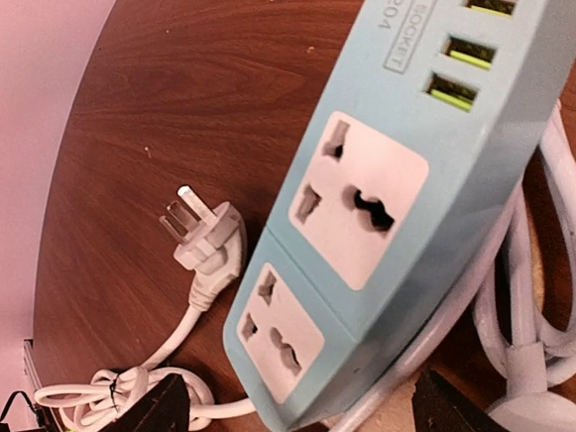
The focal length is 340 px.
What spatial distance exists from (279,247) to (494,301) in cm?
7.0

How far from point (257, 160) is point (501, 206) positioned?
12.0 cm

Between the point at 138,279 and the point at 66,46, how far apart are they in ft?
1.299

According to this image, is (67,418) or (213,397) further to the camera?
(67,418)

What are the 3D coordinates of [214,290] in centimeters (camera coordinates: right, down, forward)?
(-3.4, 3.5, 15.2)

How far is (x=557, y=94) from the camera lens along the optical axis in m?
0.055

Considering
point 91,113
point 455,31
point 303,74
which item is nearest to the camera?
point 455,31

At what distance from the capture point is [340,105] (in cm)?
8.2

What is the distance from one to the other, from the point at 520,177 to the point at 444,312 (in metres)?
0.042

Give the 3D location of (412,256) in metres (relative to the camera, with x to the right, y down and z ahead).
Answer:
(0.025, 0.008, 0.064)

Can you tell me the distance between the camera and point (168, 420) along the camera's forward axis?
76 millimetres

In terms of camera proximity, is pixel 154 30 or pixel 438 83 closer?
pixel 438 83

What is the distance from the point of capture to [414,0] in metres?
0.064

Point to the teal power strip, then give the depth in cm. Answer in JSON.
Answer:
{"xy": [491, 158], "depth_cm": 5.6}

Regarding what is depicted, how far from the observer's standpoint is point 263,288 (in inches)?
4.09

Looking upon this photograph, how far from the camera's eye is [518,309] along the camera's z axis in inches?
3.04

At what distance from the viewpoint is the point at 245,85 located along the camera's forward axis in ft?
0.584

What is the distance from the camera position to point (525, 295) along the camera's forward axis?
77 millimetres
